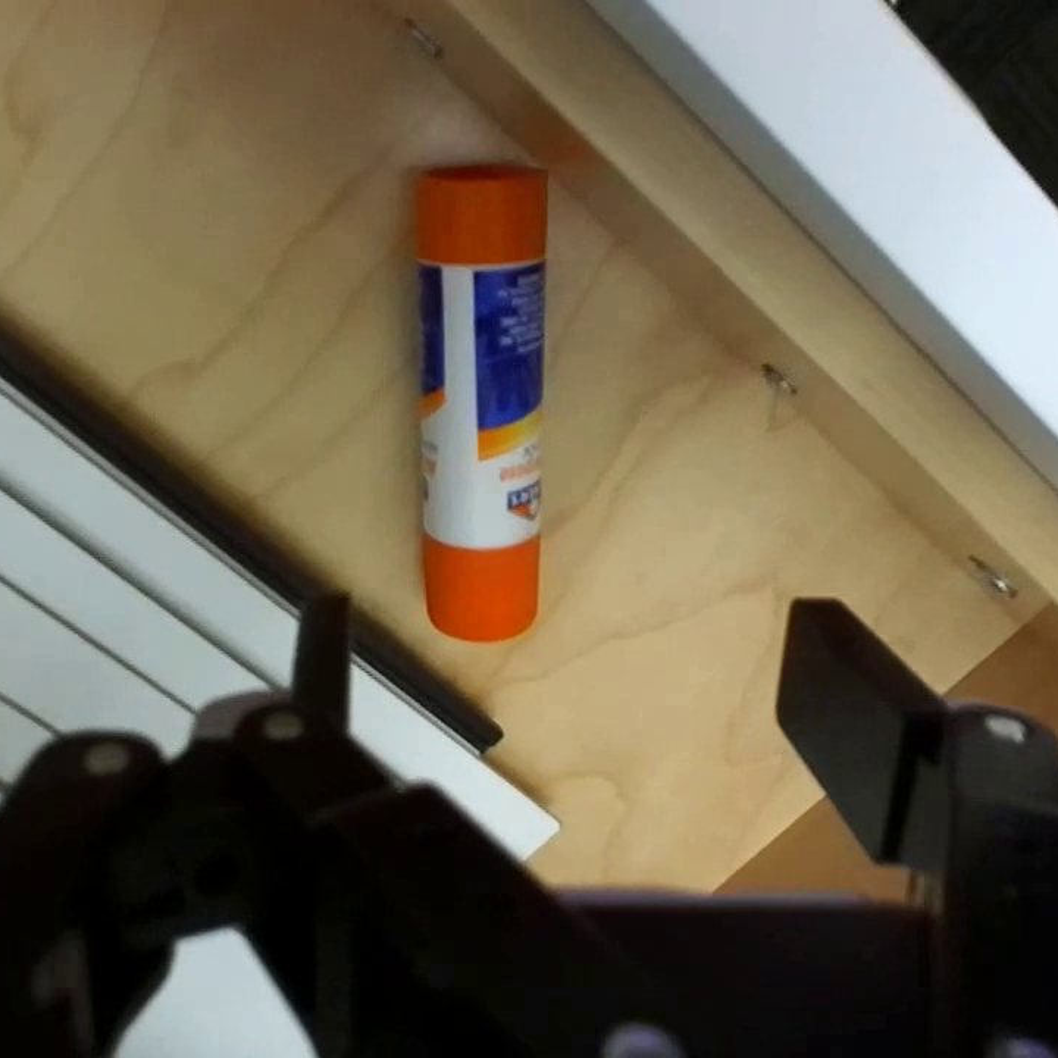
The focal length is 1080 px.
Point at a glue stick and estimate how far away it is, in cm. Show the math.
Position in the image: (481, 403)
Endpoints: (479, 165), (479, 642)
Span in the image = 642 − 165 = 477 px
Real span ≈ 10.6 cm
Depth = focal length × real span ÷ span in the image = 1080 × 10.6 ÷ 477 = 24.0 cm
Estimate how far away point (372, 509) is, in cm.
25.9
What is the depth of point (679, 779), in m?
0.303
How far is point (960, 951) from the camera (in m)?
0.078
